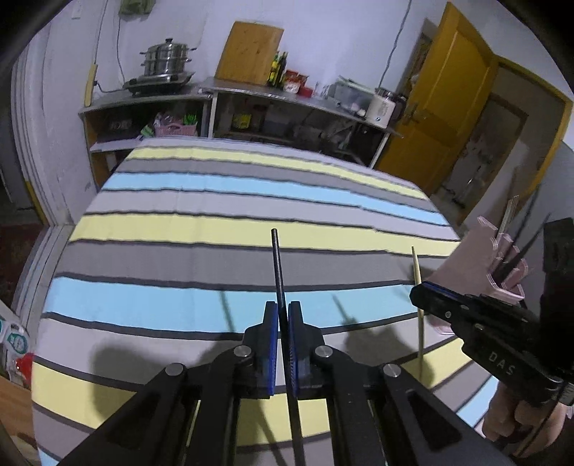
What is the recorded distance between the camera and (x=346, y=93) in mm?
1107

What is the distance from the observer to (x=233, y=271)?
0.227 metres

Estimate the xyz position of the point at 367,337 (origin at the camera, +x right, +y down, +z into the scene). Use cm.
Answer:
(9.0, 9.4, 21.3)

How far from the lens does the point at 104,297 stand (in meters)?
0.161

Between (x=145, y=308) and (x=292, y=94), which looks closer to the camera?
(x=145, y=308)

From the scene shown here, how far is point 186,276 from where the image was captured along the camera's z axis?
0.681 feet

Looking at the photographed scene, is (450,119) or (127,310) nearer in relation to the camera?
(127,310)

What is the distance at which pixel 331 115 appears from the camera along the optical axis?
1.267 metres

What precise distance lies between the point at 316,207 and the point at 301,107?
1.250 m

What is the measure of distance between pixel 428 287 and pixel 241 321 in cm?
16.6

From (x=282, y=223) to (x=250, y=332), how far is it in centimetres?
21.2

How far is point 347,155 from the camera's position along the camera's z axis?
148.4 cm

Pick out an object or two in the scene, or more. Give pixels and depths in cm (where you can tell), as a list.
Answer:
- striped cloth (215, 229): 25.7 cm
- steamer pot (167, 59)
- yellow door (448, 108)
- black chopstick (278, 265)
- metal shelf counter (251, 90): 88.3 cm

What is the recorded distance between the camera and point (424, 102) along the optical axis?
0.994 meters

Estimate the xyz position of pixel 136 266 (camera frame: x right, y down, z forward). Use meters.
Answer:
(-0.156, 0.017, 0.195)

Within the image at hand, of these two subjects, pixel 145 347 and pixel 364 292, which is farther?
pixel 364 292

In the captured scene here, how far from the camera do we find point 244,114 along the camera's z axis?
117.1cm

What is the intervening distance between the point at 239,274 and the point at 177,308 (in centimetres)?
7.4
